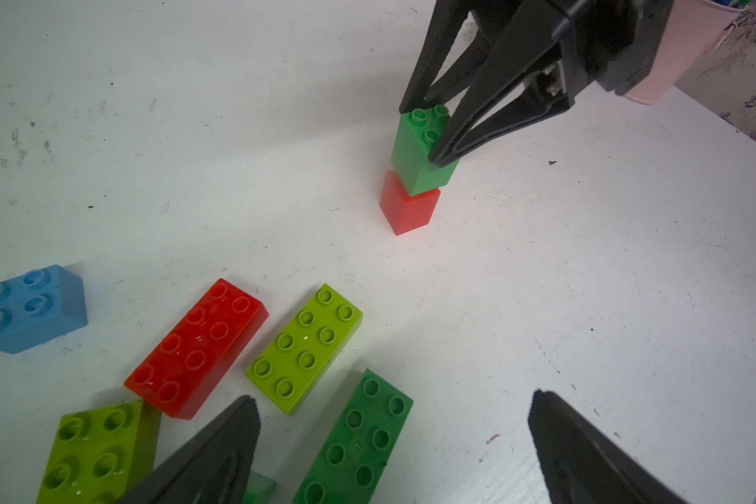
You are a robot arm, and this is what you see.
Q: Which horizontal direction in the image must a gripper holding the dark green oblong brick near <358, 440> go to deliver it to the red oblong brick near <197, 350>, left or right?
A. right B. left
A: B
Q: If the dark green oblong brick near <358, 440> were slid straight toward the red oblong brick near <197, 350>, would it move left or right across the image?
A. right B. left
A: B
